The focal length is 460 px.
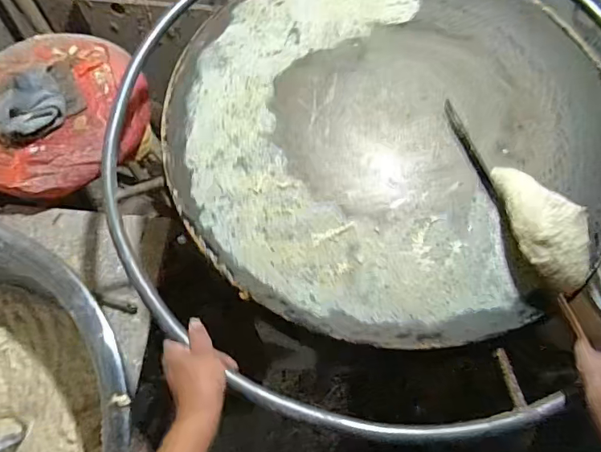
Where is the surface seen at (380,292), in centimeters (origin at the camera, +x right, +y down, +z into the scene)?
(9.7, 7.8, 53.4)

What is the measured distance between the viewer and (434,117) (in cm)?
62.2

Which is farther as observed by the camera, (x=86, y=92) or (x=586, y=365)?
(x=86, y=92)

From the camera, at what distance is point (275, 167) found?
1.974 feet

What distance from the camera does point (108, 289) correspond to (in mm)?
754

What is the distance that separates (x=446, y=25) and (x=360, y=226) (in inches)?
14.96

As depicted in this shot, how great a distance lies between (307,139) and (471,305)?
0.981 feet

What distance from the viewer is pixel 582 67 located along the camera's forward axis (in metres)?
0.651

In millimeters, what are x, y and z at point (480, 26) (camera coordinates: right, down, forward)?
(285, -314, 692)

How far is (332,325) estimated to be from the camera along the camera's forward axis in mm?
526

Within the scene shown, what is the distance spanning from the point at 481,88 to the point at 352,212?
27.9 centimetres

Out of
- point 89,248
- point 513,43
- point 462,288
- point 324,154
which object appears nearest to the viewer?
point 462,288

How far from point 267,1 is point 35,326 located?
602 millimetres

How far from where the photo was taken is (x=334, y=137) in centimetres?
61.7

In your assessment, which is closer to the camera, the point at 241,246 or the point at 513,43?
the point at 241,246

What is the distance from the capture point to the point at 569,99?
0.631m

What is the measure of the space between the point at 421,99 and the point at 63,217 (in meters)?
0.634

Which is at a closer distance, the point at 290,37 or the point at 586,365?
the point at 586,365

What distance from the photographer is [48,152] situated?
781 millimetres

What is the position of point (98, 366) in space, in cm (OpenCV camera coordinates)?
(-23.3, 16.3, 55.4)

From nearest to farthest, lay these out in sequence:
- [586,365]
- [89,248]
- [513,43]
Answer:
[586,365]
[513,43]
[89,248]

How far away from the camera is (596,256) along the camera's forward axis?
54.4 cm

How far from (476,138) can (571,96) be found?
17.0 cm
